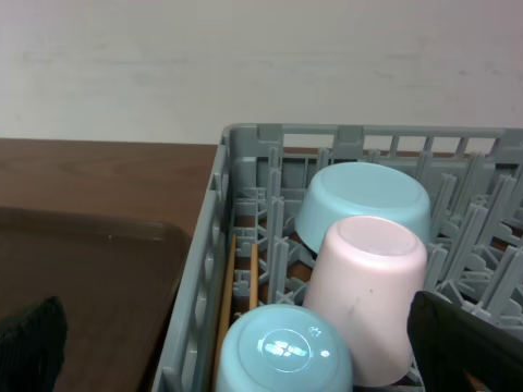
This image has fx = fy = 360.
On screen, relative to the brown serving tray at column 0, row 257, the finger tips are lower.
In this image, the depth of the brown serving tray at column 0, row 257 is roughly 37 centimeters.
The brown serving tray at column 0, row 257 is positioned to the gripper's left.
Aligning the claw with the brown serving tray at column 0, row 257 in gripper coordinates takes 24 centimeters to the left and 14 centimeters down.
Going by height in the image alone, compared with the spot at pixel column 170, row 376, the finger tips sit higher.
